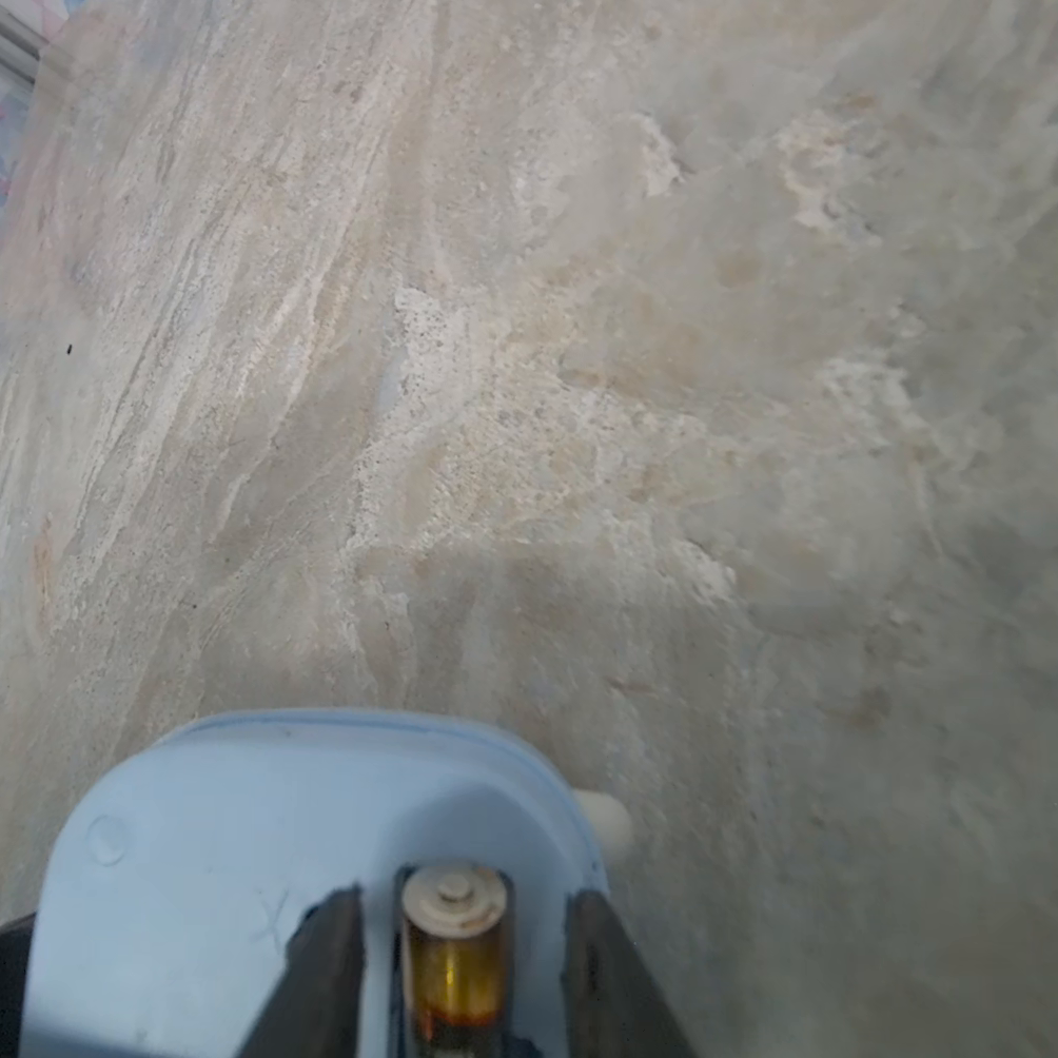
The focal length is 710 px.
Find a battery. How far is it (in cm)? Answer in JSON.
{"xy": [453, 895], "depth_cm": 8.5}
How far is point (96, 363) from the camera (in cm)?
35.1
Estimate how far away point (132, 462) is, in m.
0.302
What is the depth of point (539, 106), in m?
0.194
